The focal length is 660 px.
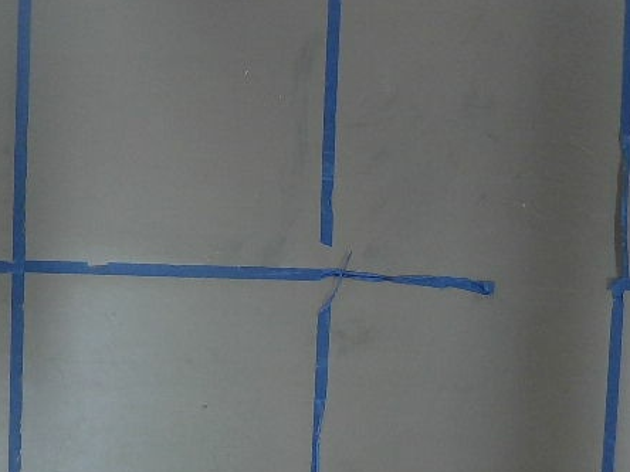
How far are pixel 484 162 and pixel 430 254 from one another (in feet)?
0.281

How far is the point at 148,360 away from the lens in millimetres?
526

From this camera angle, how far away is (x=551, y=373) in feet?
1.783

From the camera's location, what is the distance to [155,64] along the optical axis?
52.5cm

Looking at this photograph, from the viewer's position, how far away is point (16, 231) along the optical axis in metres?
0.519

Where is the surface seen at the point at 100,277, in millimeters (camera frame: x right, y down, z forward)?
(-173, 33, 523)

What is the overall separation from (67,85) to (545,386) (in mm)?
456

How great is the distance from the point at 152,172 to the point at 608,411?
0.421 metres

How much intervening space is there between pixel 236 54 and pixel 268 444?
0.316 meters

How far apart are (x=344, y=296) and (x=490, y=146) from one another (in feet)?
0.552

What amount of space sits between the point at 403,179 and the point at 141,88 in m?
0.221

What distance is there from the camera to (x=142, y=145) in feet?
1.721

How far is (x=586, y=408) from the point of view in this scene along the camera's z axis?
0.545m

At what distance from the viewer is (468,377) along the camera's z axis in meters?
0.540

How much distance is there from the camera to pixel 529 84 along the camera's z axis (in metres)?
0.540

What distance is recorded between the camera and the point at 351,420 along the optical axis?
0.535 m

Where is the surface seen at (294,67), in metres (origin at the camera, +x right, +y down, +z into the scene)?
(-0.017, -0.134, 0.531)

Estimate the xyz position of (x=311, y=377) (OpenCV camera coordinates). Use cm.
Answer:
(-0.3, 11.6, 53.3)
